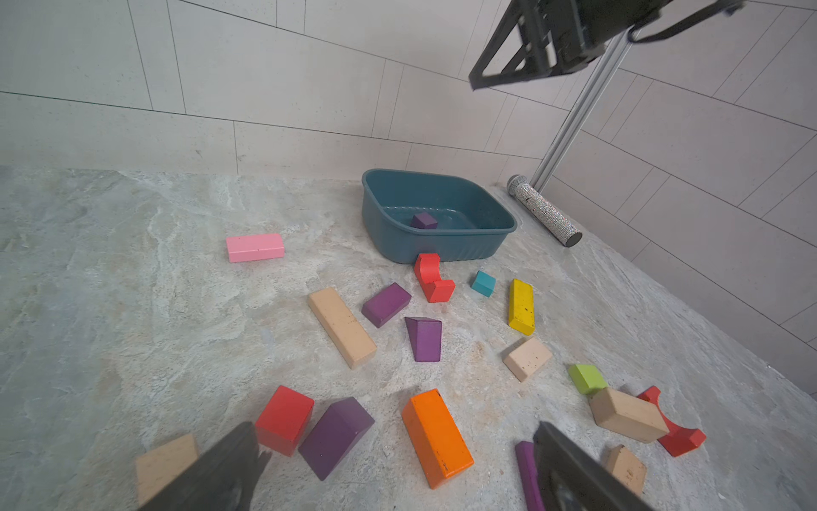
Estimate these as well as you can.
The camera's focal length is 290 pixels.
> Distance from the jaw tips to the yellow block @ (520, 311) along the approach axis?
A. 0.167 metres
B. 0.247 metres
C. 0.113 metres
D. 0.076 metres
B
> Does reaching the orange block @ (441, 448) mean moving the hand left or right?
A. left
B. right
B
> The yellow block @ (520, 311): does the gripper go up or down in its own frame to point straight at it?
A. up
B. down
B
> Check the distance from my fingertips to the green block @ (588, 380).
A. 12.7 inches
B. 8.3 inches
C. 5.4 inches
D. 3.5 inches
A
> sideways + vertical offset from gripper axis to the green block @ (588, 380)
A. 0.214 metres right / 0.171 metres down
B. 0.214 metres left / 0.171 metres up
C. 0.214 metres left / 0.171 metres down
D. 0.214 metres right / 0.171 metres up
A
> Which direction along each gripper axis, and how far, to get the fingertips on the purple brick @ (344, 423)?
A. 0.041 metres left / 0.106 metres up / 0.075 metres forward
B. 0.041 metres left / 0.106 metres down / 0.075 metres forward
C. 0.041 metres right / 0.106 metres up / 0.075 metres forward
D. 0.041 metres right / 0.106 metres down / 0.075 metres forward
B
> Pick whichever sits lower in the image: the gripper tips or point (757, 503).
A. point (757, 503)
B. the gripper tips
A
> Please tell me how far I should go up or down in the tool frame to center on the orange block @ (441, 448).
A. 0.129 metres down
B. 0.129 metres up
A
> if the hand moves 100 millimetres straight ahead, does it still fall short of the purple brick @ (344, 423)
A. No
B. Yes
A
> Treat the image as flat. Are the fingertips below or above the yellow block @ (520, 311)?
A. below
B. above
A
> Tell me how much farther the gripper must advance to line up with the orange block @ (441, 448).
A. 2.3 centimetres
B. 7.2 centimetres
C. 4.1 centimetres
B
